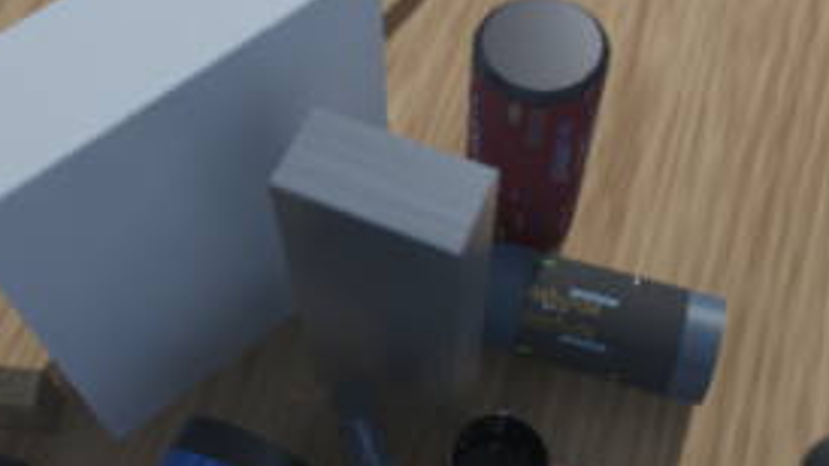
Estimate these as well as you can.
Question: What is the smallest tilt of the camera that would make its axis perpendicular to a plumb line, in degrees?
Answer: 62

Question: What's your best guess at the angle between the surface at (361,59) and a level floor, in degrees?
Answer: 90

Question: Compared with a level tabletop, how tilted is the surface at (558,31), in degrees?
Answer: 0

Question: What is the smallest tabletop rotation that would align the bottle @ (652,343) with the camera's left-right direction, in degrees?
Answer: 16

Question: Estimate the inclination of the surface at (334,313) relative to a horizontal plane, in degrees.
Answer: 90

